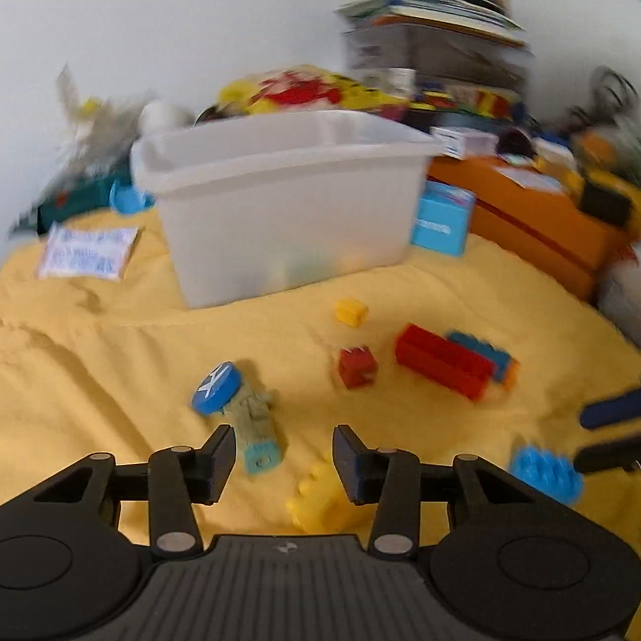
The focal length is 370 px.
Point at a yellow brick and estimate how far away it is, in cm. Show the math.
Pixel: (351, 312)
Endpoints: (336, 304), (365, 318)
Apparent span = √((365 − 336)² + (318 − 304)²) = 32 px
Actual span ≈ 2.7 cm
Distance from the camera = focal length × actual span / apparent span = 370 × 2.7 / 32 = 31.2 cm
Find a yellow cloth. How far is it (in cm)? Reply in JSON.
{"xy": [74, 368], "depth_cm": 25.9}
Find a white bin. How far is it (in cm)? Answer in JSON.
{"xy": [277, 201], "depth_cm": 27.3}
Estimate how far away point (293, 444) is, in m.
0.220
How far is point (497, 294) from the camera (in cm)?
31.9
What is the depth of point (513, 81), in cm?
44.8
